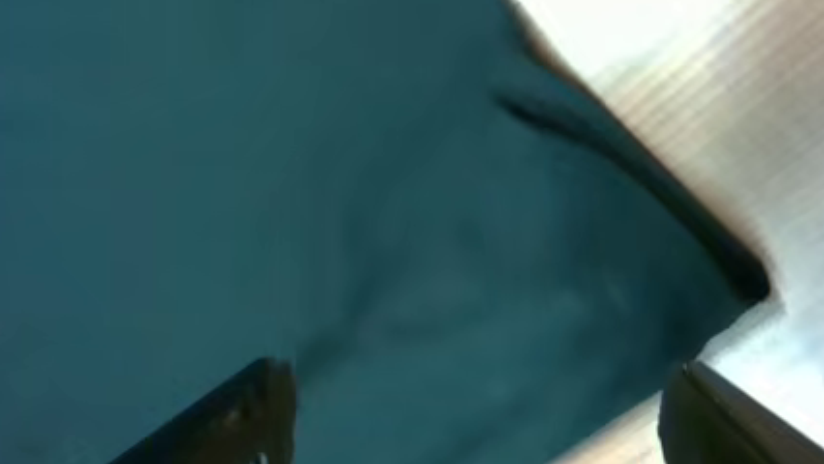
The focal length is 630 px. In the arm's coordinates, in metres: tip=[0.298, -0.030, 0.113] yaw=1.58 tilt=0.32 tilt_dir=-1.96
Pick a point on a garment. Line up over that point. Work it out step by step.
Garment: pixel (213, 165)
Where the gripper would land: (588, 162)
Error right in the picture: about -0.153 m
Error up in the picture: about -0.018 m
Picture right, in the arm's axes = (cos(yaw), sin(yaw)) = (cos(1.58), sin(1.58)) = (-0.009, 1.000)
Picture up, in the arm's axes = (-sin(yaw), cos(yaw)) = (-1.000, -0.009)
Move = error right * picture right + error up * picture up = -0.153 * (-0.009, 1.000) + (-0.018) * (-1.000, -0.009) = (0.019, -0.153) m
New position = tip + move = (0.298, -0.030) + (0.019, -0.153) = (0.317, -0.183) m
Distance to move = sqrt(0.019^2 + (-0.153)^2) = 0.154 m
Lined up before the move (within 0.02 m)? 0.154 >= 0.02, so no
